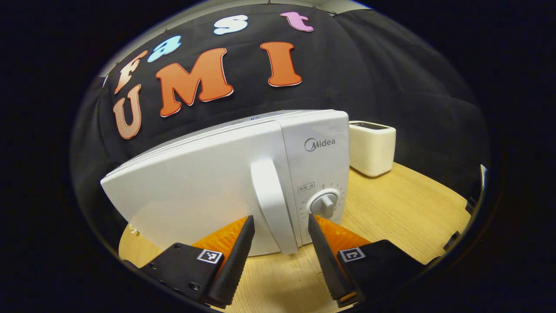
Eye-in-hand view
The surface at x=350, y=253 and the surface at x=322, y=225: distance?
Roughly 5.4 cm
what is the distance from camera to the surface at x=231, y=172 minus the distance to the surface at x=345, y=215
Roughly -12.9 cm
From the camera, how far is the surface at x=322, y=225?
Roughly 11.5 cm
